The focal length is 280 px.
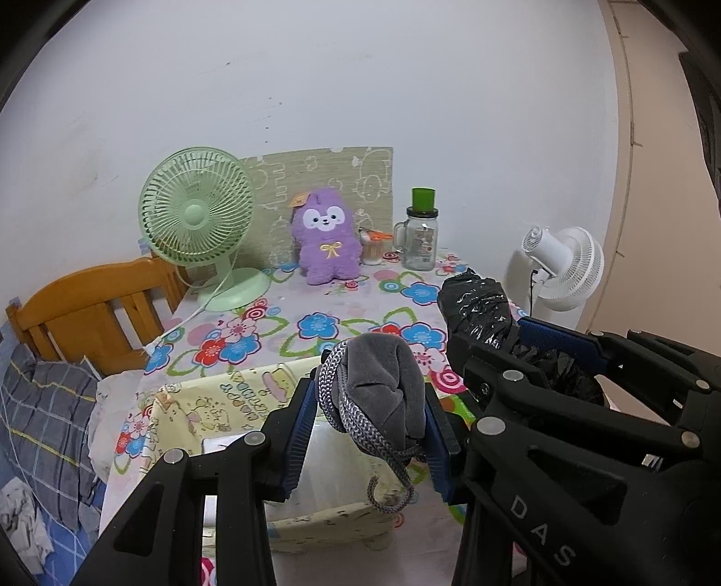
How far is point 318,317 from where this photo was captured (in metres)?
0.490

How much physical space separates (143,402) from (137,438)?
0.228 feet

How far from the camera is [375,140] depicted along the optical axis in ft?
2.013

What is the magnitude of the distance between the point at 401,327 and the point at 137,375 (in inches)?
23.10

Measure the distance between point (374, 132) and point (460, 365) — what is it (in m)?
0.647

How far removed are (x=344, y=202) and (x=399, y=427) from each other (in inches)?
23.91

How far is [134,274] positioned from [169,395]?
54.9 cm

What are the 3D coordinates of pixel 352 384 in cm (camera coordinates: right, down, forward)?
(-0.3, 2.9, 8.6)

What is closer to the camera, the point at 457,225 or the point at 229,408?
the point at 229,408

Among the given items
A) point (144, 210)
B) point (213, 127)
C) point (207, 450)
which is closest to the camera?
point (207, 450)

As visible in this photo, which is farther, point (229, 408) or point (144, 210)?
point (144, 210)

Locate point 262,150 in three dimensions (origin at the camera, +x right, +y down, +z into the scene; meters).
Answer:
(-0.227, -0.334, 0.563)

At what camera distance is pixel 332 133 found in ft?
1.920

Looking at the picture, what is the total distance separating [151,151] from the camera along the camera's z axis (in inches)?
18.48

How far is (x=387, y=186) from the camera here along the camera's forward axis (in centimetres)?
67.9

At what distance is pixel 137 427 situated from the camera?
0.263m

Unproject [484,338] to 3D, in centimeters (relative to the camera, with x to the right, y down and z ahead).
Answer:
(5.5, 2.0, 11.5)

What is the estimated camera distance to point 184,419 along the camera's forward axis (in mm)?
228

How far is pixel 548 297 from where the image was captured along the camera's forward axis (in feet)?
2.395

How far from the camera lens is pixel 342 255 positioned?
590mm

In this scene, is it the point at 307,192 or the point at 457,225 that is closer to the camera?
the point at 307,192

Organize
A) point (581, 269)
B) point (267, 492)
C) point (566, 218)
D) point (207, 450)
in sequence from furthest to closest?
1. point (566, 218)
2. point (581, 269)
3. point (207, 450)
4. point (267, 492)

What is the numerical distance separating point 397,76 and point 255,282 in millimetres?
607
